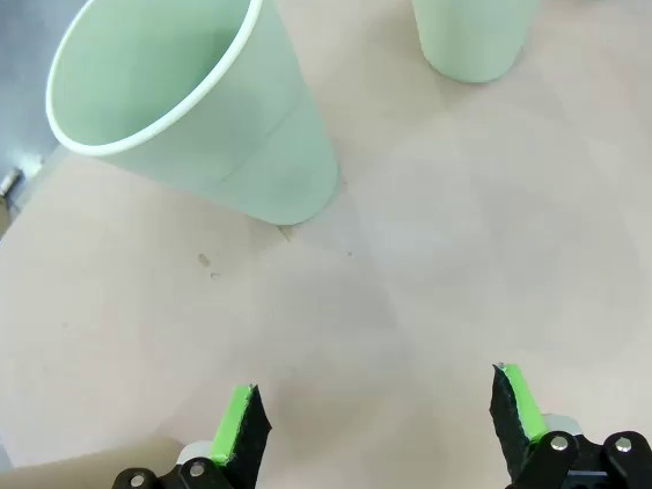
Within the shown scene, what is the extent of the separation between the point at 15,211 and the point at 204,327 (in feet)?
6.153

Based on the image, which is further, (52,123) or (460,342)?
(460,342)

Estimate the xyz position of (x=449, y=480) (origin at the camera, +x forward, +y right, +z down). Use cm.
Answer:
(21.4, 7.3, 14.0)

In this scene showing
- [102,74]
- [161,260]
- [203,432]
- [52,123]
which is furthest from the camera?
[161,260]

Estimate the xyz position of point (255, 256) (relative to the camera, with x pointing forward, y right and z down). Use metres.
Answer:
(0.264, -0.045, 0.008)

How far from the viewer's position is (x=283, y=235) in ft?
0.859

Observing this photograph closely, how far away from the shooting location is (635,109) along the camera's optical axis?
8.70 inches

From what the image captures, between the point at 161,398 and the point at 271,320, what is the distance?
102mm

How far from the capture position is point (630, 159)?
218 mm

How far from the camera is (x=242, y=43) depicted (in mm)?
100

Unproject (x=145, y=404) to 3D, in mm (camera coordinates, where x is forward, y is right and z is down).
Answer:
(266, -131, 113)

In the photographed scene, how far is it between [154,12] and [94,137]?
0.197 ft

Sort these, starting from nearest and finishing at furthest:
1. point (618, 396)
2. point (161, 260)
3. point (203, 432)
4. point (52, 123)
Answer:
point (52, 123), point (618, 396), point (203, 432), point (161, 260)

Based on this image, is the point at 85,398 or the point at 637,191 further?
the point at 85,398

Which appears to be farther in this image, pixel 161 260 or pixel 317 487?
pixel 161 260

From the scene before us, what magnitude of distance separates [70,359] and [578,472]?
345mm

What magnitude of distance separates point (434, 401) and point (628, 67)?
0.267 meters

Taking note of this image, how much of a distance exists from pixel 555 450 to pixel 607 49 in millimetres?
286

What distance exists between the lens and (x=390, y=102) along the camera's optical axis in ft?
0.854

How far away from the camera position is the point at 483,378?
22.1cm

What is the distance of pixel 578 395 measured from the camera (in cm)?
20.5

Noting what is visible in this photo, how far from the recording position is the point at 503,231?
0.232m

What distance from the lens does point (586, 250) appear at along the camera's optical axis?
0.217 metres
